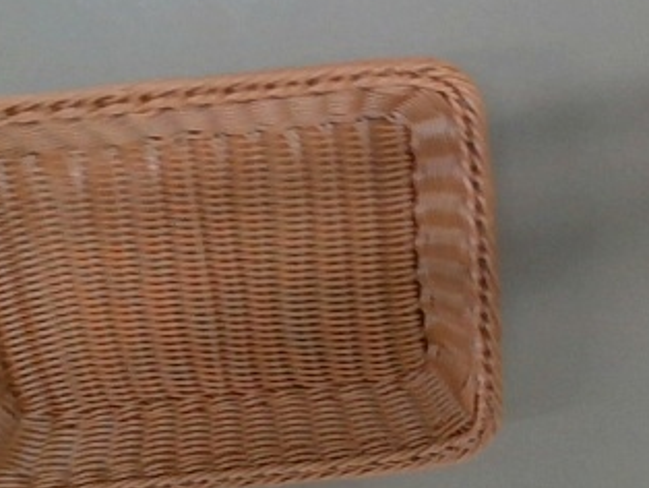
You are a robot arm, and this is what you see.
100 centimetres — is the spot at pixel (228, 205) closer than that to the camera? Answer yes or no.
yes
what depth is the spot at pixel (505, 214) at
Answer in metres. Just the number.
0.505
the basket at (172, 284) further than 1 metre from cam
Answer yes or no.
no
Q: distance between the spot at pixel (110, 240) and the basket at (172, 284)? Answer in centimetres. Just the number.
4.7
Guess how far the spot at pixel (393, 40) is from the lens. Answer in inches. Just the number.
18.7
